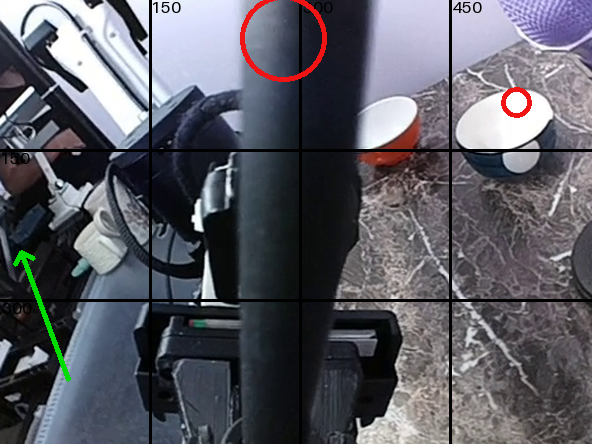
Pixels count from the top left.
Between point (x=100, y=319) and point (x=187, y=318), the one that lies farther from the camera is point (x=100, y=319).
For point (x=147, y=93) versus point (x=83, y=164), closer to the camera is point (x=147, y=93).
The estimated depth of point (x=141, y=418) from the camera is 523 mm.
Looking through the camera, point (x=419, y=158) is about 588 mm away.
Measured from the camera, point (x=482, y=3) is 661 mm away.
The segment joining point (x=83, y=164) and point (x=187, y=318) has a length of 1419 mm.
